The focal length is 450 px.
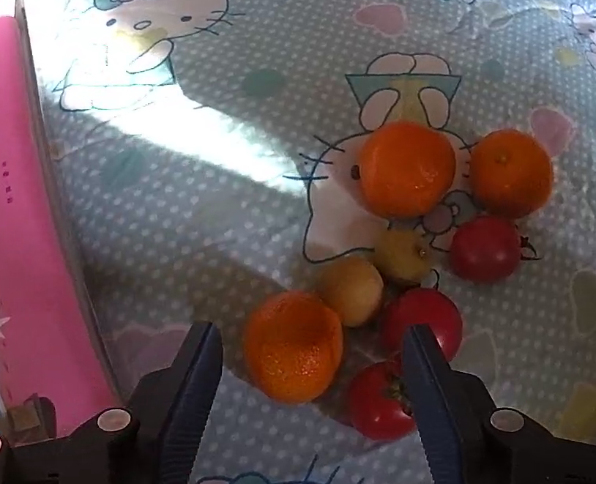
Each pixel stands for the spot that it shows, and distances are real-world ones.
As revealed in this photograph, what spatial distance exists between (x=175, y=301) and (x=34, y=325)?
0.058 m

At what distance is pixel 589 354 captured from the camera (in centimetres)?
16.5

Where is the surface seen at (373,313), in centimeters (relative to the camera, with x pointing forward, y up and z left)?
(16.2, -2.6, -2.8)

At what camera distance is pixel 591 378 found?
161 mm

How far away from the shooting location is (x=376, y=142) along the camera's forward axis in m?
0.178

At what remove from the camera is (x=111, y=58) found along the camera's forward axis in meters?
0.208

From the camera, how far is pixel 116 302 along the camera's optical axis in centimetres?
16.3

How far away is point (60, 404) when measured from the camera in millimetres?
141

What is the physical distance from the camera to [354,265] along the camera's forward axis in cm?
16.5

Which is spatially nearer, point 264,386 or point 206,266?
point 264,386

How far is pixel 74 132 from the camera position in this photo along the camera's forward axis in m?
0.189

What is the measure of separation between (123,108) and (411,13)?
0.175m

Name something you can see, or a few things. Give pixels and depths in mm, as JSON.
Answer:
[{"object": "cartoon-cat bedsheet", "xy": [251, 82], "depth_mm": 209}]

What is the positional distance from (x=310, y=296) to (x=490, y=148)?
4.15 inches

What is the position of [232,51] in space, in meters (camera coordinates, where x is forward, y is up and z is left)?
(0.216, 0.097, 0.034)

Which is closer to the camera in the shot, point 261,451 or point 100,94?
point 261,451

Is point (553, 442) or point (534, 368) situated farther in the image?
point (534, 368)

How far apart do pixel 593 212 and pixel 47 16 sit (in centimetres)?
32.4
